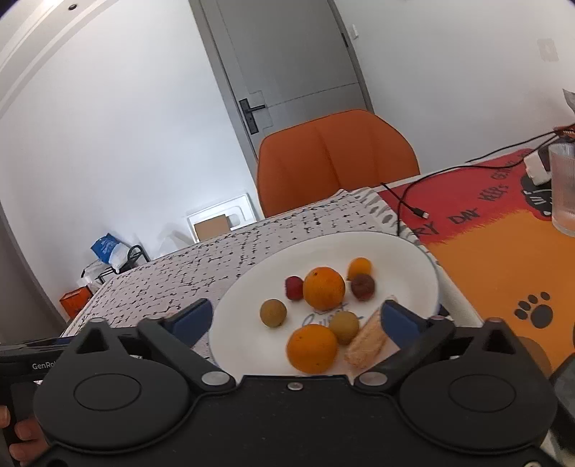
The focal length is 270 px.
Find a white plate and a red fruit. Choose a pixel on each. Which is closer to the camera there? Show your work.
White plate: at (244, 347), depth ~ 22.2 cm
Red fruit: at (294, 284), depth ~ 27.1 cm
Compare the depths: 22.2 < 27.1
Closer: white plate
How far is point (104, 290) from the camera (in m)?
0.514
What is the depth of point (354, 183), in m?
0.778
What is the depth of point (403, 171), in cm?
70.5
